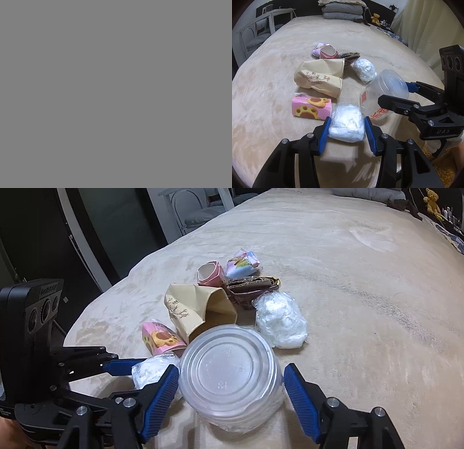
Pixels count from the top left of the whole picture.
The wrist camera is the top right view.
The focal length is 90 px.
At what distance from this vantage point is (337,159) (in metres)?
0.10

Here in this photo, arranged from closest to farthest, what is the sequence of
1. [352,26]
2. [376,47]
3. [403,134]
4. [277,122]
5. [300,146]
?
1. [300,146]
2. [277,122]
3. [403,134]
4. [376,47]
5. [352,26]

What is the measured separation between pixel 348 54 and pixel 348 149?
173 mm

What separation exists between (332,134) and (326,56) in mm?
122

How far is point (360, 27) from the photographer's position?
24.94 inches

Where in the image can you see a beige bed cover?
[268, 94]

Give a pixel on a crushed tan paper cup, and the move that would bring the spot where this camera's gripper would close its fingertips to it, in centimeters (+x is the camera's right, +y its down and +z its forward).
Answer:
[320,76], offset (-4.4, -6.6, 0.2)

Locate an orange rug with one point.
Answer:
[442, 166]

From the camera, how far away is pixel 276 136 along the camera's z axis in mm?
94

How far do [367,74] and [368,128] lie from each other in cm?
12.3

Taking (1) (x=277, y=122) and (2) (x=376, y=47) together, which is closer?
(1) (x=277, y=122)

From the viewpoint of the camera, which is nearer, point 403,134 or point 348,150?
point 348,150

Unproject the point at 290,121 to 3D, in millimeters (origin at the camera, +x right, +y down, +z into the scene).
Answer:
(-90, 39, 114)

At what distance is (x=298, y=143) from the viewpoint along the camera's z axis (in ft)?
0.21

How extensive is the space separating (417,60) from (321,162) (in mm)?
832

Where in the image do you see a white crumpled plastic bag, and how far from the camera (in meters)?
(348, 124), 0.099 meters

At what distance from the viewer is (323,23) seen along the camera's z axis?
536mm

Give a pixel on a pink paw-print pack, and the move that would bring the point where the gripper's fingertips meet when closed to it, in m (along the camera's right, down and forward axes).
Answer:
(311, 108), offset (-0.052, -0.018, -0.012)

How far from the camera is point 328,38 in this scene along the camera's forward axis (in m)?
0.30

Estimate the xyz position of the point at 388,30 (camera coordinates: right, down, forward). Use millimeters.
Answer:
(852, -1412, 1367)

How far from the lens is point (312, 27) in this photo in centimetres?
41.1

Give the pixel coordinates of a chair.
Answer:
(261, 24)

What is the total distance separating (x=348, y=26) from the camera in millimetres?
556
